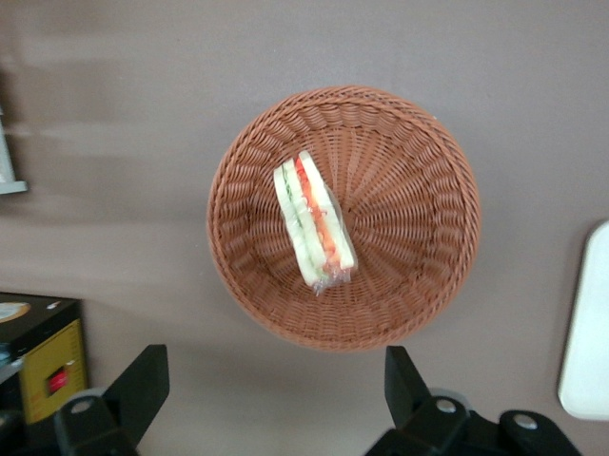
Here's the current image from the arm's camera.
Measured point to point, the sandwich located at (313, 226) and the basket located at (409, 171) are 144 mm apart.
